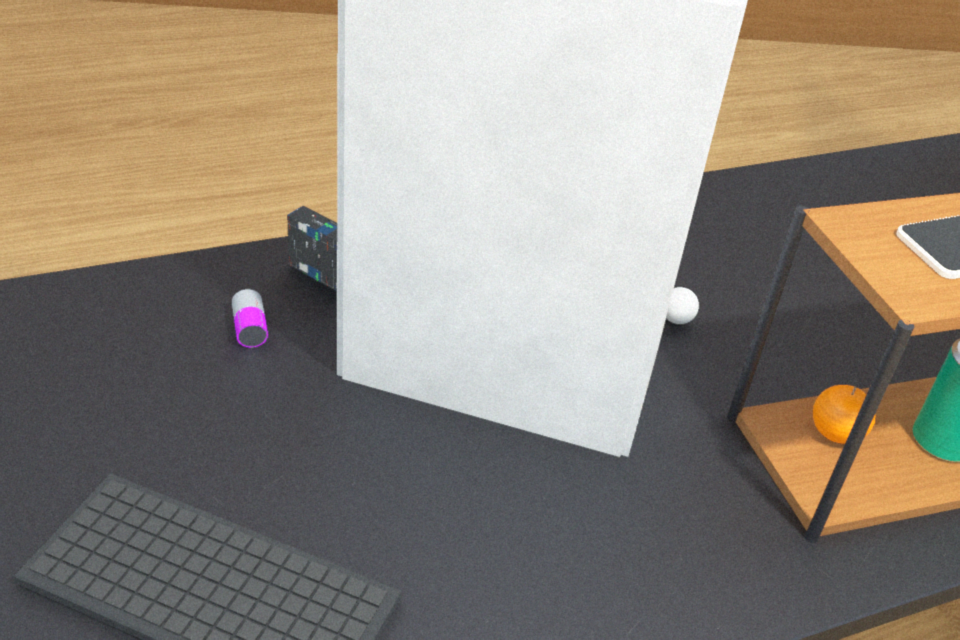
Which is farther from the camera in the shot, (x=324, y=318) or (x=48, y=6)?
(x=48, y=6)

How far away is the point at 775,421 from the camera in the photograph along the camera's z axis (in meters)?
1.134

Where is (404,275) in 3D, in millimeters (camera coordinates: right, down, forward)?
(-73, -43, 1034)

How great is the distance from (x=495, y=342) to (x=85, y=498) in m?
0.410

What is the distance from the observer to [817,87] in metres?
3.856

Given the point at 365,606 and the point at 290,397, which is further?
the point at 290,397

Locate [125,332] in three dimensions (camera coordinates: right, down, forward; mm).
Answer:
(-386, 14, 1172)

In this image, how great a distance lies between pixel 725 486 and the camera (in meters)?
1.075

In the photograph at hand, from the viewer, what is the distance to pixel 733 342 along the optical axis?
125.0cm

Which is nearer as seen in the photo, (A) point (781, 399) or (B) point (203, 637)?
(B) point (203, 637)

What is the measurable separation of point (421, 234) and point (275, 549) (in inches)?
12.30

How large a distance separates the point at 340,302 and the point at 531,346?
200 mm

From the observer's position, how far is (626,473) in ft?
3.532

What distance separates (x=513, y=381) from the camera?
107.4cm

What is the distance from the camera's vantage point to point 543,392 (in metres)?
1.071

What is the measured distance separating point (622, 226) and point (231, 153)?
244.8 cm

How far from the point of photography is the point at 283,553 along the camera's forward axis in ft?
3.100
